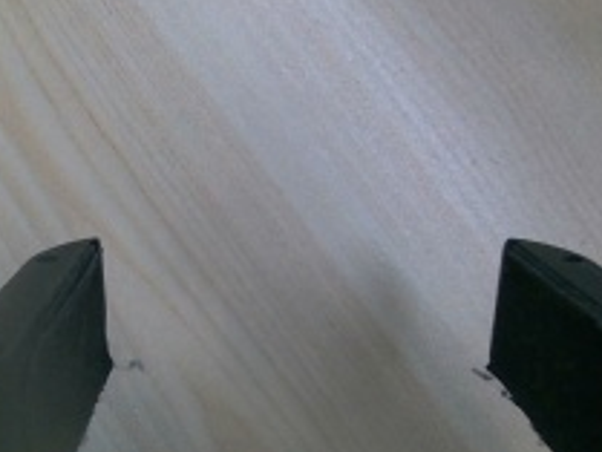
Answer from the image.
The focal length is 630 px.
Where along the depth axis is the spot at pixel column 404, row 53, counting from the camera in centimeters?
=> 13.8 centimetres.
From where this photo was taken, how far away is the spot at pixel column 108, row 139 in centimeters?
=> 13.1 centimetres.
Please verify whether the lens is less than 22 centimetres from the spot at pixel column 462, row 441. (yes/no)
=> Yes.
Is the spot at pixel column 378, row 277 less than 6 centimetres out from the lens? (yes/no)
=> No.
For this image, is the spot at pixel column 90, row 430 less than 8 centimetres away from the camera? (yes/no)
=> No.
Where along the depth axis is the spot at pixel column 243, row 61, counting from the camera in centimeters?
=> 13.5 centimetres.
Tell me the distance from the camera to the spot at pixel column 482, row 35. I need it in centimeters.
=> 14.0 centimetres.
